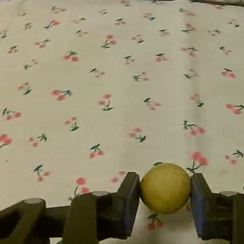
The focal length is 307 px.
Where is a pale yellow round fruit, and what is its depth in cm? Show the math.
Position in the image: (164, 194)
Endpoints: (165, 162), (165, 214)
Size in pixels = 214 - 162 = 52 px
Real size ≈ 2.5 cm
Distance = focal length × real size / size in pixels = 307 × 2.5 / 52 = 14.8 cm
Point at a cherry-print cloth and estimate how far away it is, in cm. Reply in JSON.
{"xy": [45, 99], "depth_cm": 25.0}
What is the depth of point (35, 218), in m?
0.082
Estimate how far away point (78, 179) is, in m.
0.206
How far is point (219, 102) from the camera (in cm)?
26.6
